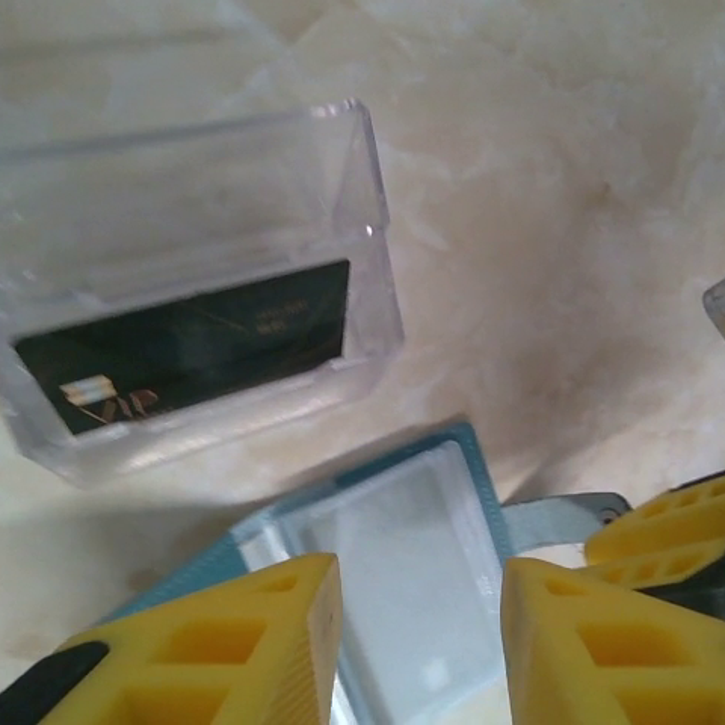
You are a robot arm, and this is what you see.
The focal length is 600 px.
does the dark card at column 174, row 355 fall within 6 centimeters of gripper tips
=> No.
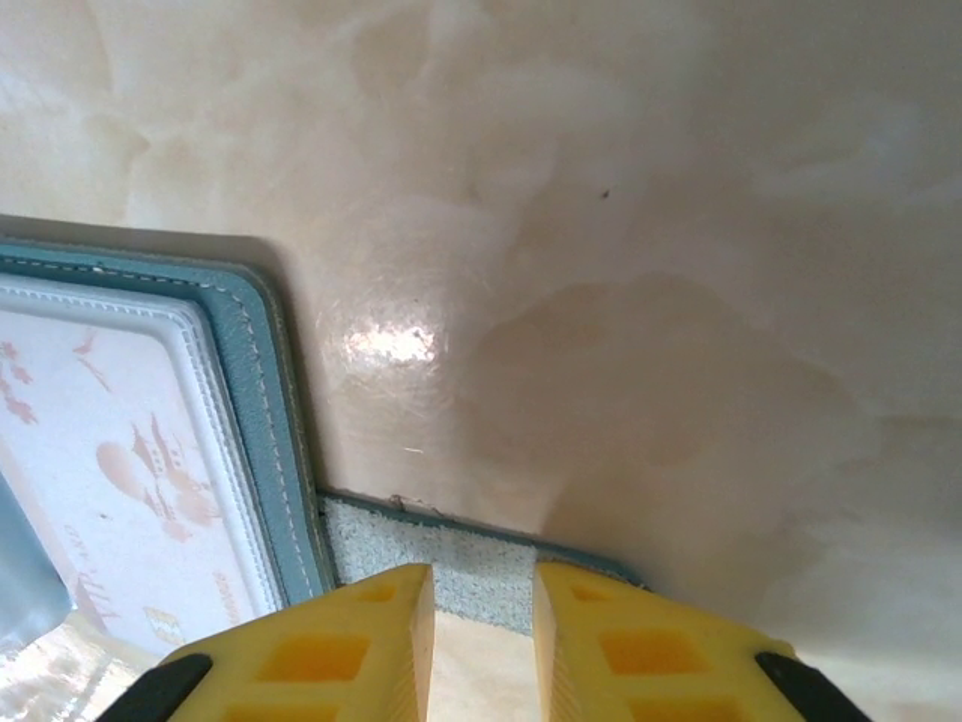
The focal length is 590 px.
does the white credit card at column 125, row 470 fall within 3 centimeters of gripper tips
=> No.
